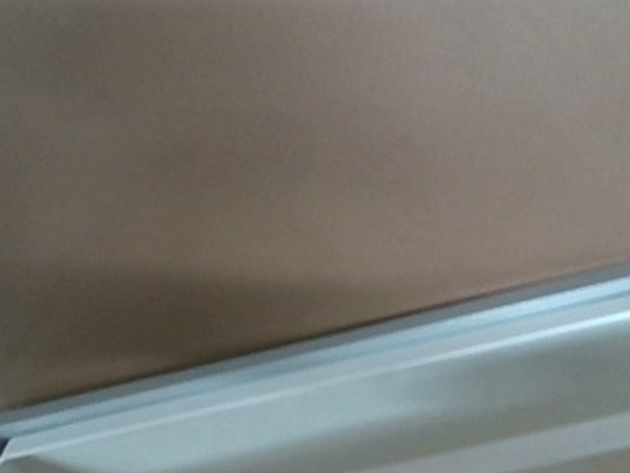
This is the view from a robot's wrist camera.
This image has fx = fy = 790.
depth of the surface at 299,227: 272 millimetres.
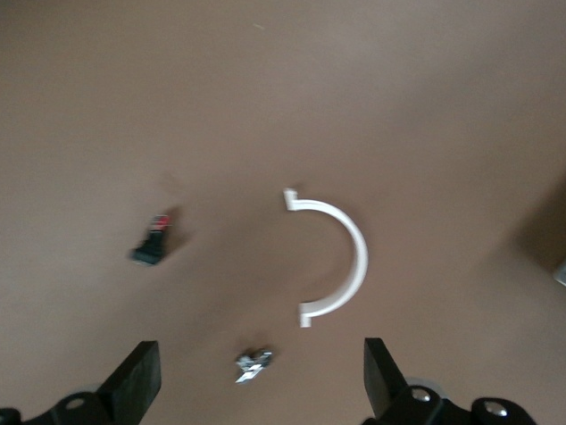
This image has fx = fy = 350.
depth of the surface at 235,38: 405 millimetres.
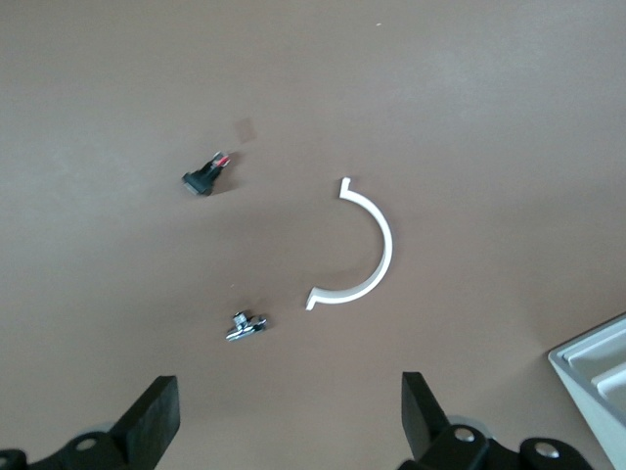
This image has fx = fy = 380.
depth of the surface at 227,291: 563 millimetres.
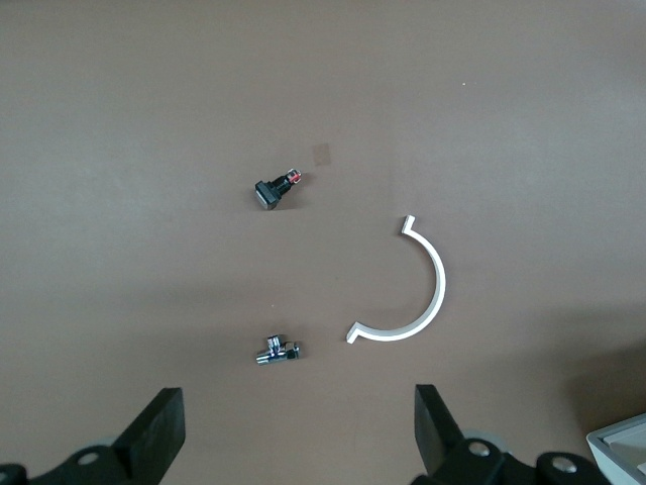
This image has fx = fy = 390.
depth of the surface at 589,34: 516 millimetres.
